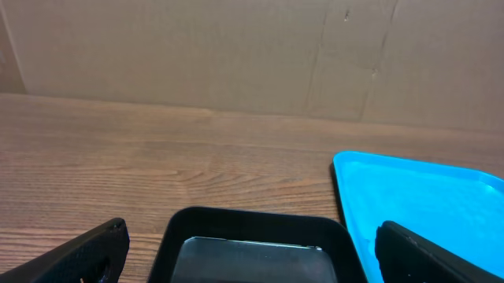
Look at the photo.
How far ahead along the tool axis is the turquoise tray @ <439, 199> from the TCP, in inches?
9.6
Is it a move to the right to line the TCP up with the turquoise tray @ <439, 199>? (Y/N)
Y
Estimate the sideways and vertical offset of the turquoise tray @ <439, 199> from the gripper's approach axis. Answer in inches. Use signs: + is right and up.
11.4, -7.1
